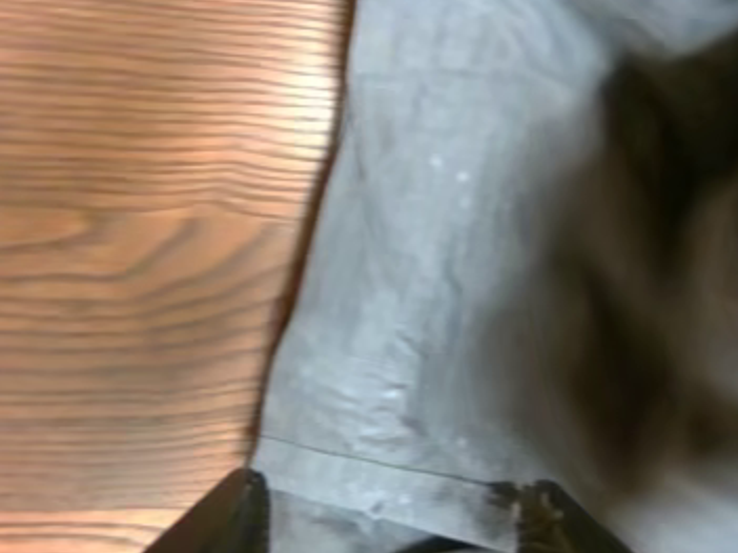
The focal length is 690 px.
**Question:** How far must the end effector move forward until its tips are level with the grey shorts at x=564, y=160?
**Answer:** 201 millimeters.

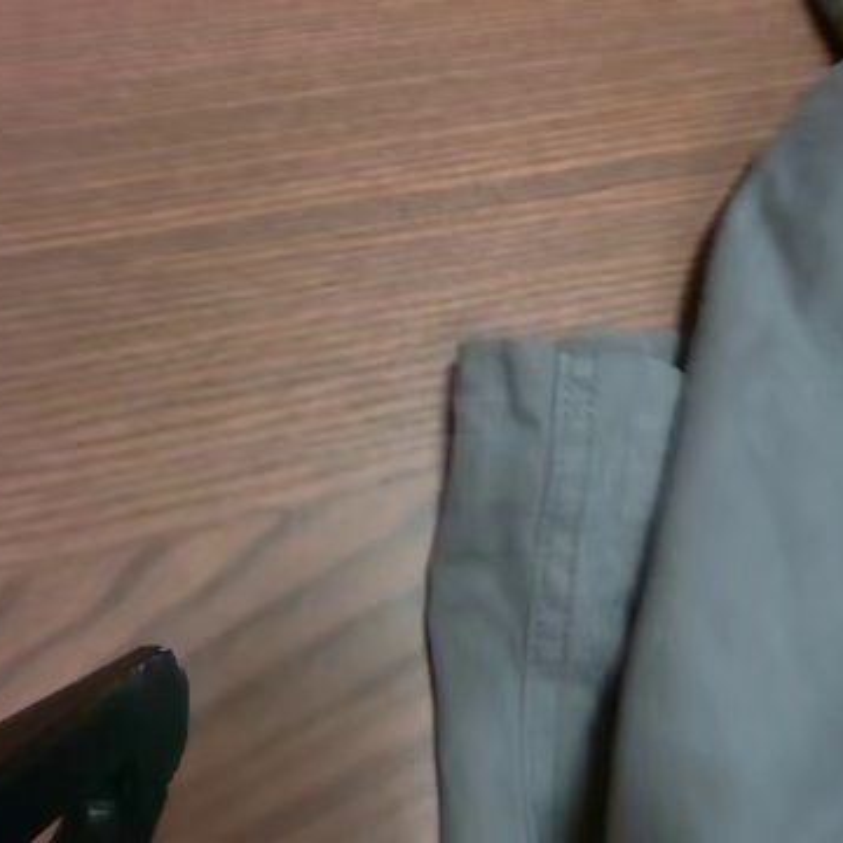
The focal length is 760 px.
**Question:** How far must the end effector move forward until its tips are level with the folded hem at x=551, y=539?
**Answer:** 96 millimeters.

